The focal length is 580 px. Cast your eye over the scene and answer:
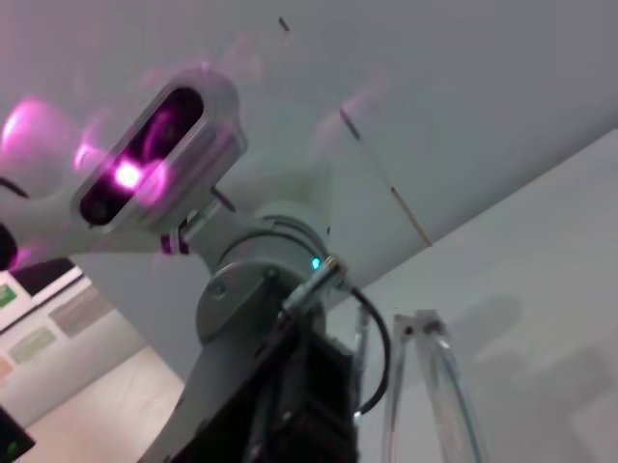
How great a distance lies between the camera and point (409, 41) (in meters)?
0.65

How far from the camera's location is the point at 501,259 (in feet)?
1.97

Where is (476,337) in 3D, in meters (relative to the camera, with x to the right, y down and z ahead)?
(0.139, 0.091, 0.509)

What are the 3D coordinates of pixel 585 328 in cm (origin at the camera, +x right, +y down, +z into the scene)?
(20.0, 7.1, 43.7)

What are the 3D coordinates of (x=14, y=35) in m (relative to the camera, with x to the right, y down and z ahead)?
(-0.318, -0.210, 0.624)

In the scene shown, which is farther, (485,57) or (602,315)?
(485,57)

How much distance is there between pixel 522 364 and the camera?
443 mm

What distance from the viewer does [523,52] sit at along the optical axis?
0.66 meters

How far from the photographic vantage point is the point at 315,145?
2.250ft

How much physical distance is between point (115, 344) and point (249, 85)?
126.38 inches

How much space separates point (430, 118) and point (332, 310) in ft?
0.86

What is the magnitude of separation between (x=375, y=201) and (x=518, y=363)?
0.31 metres

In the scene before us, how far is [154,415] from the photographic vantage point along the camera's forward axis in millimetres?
2429

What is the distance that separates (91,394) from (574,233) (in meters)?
3.12

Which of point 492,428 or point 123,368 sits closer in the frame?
point 492,428

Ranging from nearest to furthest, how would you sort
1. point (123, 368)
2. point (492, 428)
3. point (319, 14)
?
1. point (492, 428)
2. point (319, 14)
3. point (123, 368)

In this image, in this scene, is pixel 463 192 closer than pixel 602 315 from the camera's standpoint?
No

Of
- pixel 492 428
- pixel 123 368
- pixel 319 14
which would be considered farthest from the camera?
pixel 123 368

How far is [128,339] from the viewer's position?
11.787 ft

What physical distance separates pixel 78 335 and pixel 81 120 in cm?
328.0

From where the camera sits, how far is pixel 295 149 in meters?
0.69

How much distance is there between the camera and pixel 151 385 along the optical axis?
109.30 inches

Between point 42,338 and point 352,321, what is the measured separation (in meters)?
3.38
